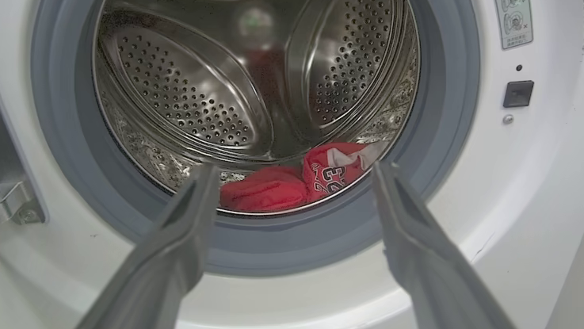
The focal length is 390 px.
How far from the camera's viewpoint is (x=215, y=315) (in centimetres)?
41.0

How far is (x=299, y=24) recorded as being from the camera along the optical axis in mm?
649

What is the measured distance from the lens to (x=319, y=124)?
2.453 ft

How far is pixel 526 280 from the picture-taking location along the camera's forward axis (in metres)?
0.404

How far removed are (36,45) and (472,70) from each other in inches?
12.66

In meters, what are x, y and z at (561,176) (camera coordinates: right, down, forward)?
(0.241, 0.011, 0.340)

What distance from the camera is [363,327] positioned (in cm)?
41.3

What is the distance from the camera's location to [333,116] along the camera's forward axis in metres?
0.743

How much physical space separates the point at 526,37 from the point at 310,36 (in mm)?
414

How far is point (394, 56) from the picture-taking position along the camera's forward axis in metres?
0.689

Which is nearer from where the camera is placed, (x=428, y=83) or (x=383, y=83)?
(x=428, y=83)

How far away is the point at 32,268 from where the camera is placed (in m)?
0.347

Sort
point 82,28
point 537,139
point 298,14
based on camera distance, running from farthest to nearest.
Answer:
point 298,14 > point 537,139 > point 82,28

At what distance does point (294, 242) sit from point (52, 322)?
0.236m

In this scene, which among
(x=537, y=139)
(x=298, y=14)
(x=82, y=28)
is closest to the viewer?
(x=82, y=28)

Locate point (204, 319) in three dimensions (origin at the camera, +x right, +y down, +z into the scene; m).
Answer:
(-0.091, 0.161, 0.412)

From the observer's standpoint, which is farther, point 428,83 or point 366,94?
point 366,94

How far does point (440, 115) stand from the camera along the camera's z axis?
32.5 centimetres

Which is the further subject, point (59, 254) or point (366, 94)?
point (366, 94)

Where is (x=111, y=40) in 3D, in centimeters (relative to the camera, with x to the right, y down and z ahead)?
(-29.7, -20.5, 63.9)

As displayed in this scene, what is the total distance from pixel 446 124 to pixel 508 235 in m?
0.133

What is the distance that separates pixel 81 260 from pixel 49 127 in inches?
5.26

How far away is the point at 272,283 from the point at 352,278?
8.3 centimetres
